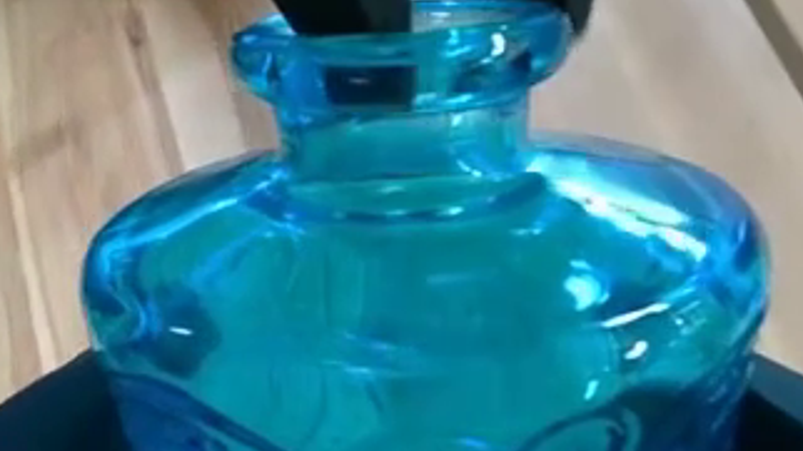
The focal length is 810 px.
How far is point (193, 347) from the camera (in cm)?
7.1
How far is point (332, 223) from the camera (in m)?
0.074
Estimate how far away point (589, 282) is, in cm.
6.8
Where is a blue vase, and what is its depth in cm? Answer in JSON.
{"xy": [425, 307], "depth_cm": 6.6}
